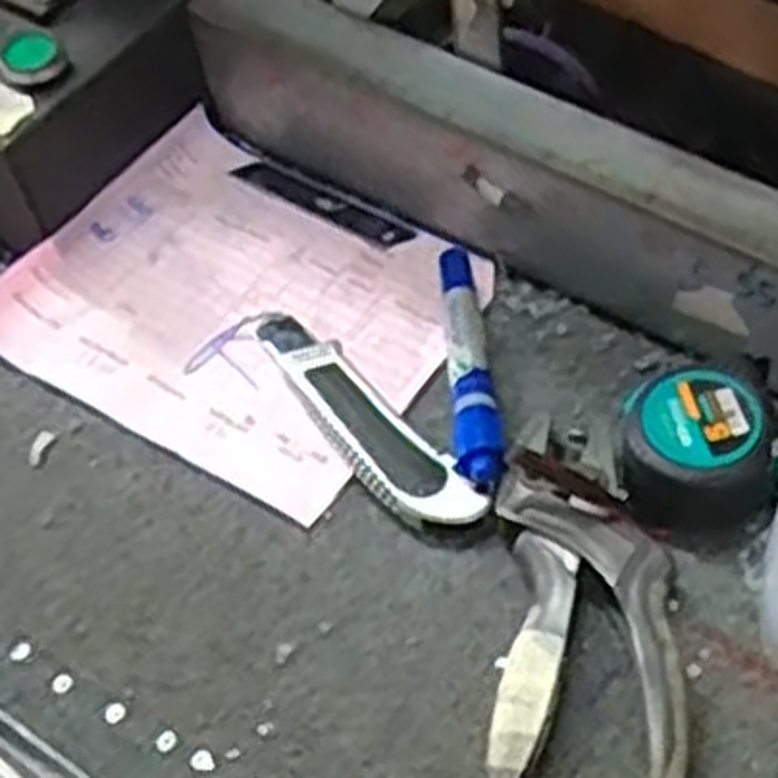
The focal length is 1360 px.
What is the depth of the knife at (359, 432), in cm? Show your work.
Edges: (257, 324), (473, 525)
Real size across the view ≈ 12.5 cm
Size in pixels = √((473 − 257)² + (525 − 324)²) = 295 px
Depth = focal length × real size ÷ size in pixels = 1360 × 12.5 ÷ 295 = 57.6 cm
